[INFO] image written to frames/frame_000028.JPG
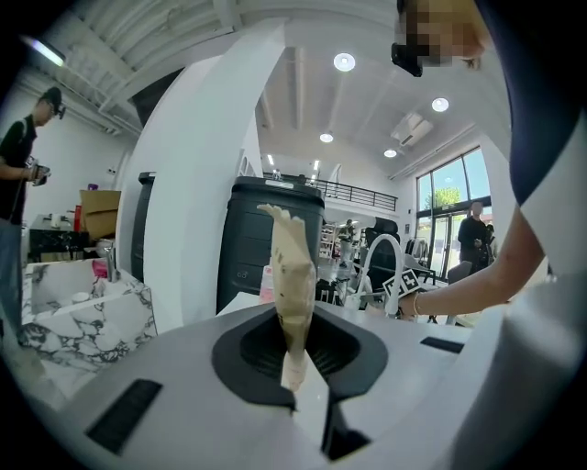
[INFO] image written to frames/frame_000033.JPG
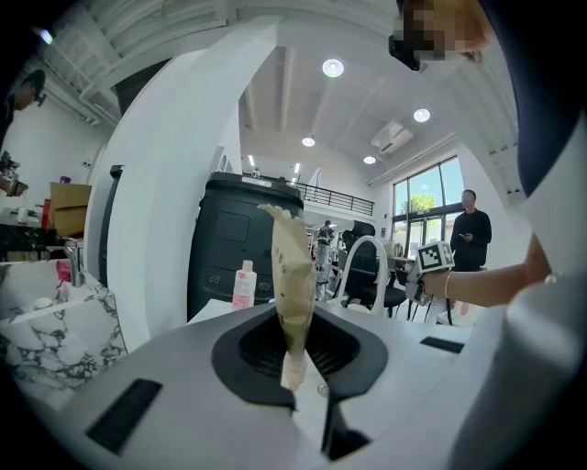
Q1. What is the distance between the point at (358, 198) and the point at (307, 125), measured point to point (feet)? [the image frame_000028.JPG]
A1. approx. 12.9 ft

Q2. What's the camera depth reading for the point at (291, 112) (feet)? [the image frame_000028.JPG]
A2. approx. 14.9 ft

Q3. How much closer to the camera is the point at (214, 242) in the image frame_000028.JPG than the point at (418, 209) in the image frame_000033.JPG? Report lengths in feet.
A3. 12.2 ft

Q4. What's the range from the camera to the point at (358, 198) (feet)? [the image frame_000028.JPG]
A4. approx. 19.7 ft

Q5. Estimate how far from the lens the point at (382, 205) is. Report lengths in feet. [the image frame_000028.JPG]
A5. approx. 19.5 ft

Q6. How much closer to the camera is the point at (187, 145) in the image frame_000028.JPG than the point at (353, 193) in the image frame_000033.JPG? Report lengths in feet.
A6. 20.0 ft

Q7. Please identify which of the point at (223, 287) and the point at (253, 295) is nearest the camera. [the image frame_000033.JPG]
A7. the point at (253, 295)

